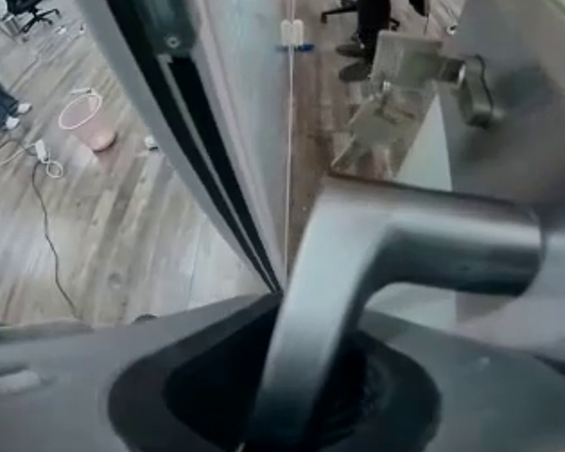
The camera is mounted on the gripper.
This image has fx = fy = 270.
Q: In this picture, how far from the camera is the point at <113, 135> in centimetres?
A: 130.3 centimetres
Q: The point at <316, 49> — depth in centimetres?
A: 158.0 centimetres
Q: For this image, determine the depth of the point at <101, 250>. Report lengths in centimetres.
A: 108.7 centimetres
